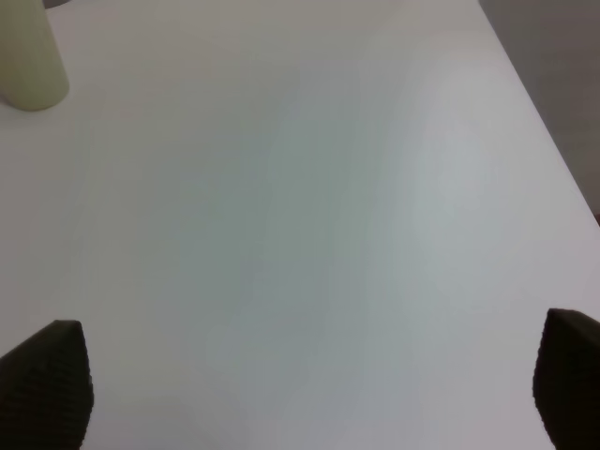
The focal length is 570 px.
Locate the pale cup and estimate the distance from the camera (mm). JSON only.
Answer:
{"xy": [30, 56], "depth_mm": 468}

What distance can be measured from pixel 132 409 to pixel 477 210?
0.296 m

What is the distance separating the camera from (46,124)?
0.501 meters

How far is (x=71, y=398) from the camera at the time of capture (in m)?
0.109

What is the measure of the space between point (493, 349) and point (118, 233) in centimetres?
28.0

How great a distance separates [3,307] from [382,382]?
0.257 m

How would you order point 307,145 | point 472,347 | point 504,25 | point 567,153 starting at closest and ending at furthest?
point 472,347 → point 307,145 → point 504,25 → point 567,153

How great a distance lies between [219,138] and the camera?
19.72 inches

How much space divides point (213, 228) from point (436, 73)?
0.288 m

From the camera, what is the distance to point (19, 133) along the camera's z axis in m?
0.491

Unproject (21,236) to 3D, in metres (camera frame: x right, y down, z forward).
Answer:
(-0.207, 0.008, 0.424)

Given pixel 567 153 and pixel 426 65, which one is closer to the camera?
pixel 426 65

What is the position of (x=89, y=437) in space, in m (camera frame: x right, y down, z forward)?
(-0.124, 0.124, 0.338)

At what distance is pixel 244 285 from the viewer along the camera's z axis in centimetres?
40.7

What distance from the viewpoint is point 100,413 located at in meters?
0.347

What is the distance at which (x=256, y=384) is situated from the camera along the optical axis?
14.26 inches

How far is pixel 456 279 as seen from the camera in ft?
1.376

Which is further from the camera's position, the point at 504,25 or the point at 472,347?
the point at 504,25
